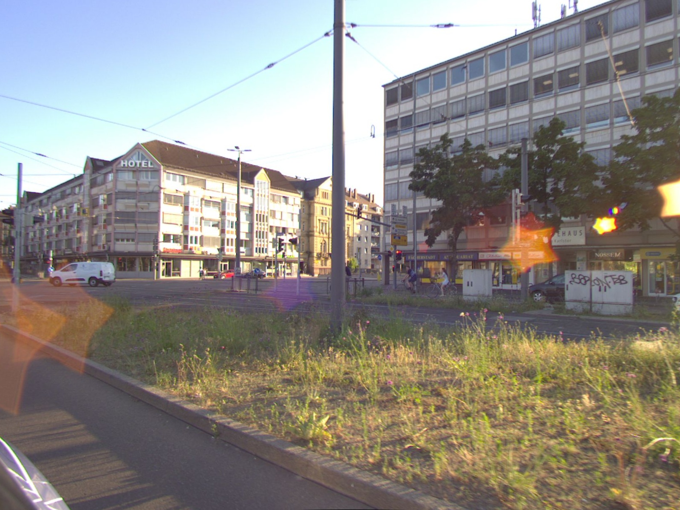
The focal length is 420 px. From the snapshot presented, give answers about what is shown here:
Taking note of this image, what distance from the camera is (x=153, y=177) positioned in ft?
223

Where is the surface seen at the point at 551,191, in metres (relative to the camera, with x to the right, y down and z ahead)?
(13.27, -3.87, 26.08)

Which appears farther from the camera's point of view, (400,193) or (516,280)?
(400,193)

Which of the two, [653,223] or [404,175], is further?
[404,175]

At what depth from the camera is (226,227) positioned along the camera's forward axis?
73.0m

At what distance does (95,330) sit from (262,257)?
70938mm

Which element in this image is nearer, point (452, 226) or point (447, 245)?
point (452, 226)

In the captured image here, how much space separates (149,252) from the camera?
210 feet

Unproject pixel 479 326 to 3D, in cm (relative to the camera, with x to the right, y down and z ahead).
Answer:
(352, 175, 1056)

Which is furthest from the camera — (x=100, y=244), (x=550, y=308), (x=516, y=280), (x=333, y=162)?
(x=100, y=244)

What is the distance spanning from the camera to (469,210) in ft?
106

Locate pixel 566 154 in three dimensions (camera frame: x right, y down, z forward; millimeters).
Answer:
(13350, -5743, 24514)

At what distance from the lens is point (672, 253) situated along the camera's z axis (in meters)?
24.4

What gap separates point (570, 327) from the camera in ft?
34.1

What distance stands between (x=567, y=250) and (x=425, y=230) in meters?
12.7

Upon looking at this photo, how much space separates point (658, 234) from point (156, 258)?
2368 inches

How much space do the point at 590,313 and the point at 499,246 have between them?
20.2 metres

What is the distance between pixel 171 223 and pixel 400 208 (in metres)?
40.3

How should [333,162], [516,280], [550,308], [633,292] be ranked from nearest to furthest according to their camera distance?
[333,162] → [633,292] → [550,308] → [516,280]

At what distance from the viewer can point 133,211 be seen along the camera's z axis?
6397 cm

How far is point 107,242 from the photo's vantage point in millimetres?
66117

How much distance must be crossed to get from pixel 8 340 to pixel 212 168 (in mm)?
70898

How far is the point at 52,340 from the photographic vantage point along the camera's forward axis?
7.60 m
